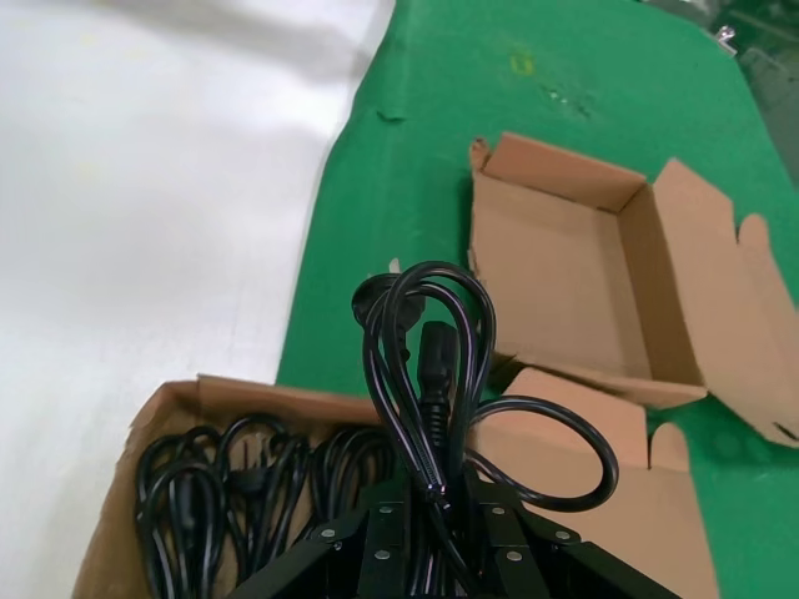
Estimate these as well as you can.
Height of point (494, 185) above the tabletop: 0 mm
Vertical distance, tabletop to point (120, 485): 42 mm
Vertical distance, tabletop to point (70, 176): 0 mm
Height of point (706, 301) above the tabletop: 36 mm
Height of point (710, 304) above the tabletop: 35 mm
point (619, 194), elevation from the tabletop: 26 mm
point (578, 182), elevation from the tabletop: 27 mm
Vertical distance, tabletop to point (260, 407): 35 mm
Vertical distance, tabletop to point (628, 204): 20 mm
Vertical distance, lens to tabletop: 360 mm
